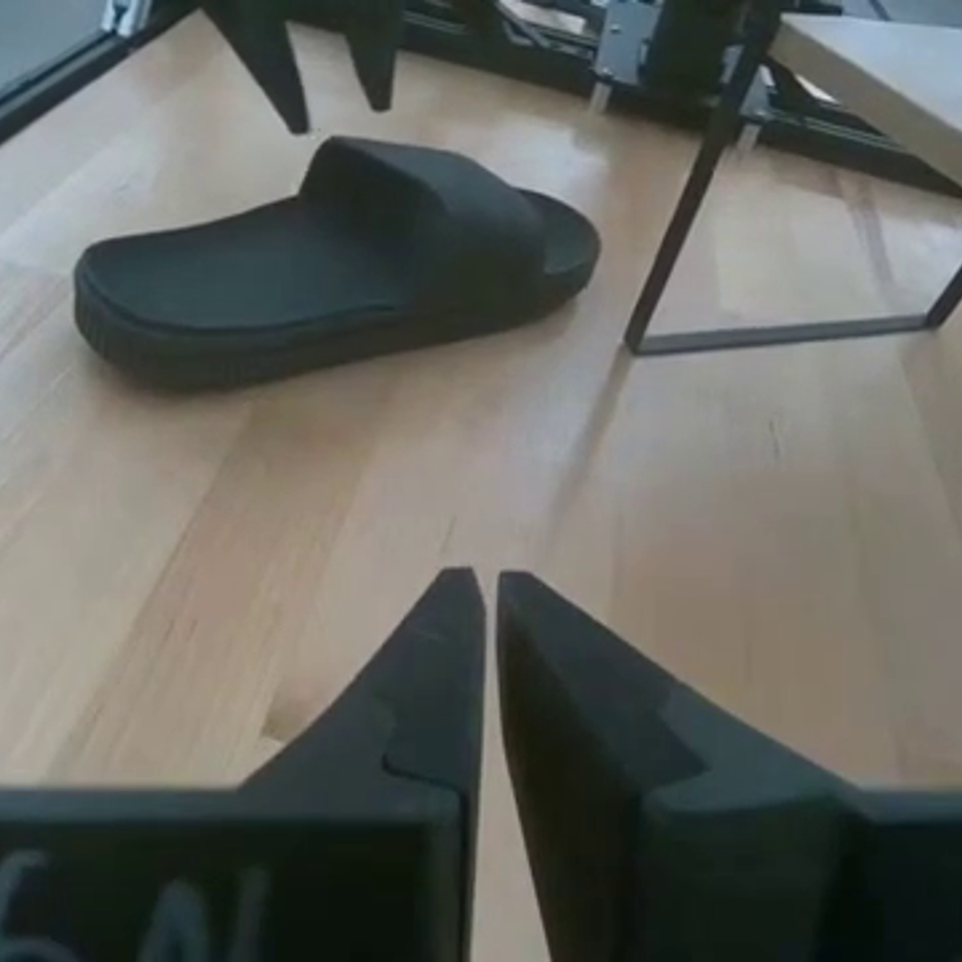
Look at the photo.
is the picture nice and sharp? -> no, it's a bit soft and blurry
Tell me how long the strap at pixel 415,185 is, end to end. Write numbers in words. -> ten centimetres
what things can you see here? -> a dark slide sandal, a thin metal frame with a pale wooden top, black gripper jaws and some dark equipment on a wooden surface.
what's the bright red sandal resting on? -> the sandal is dark, not red, and it's on a wooden surface
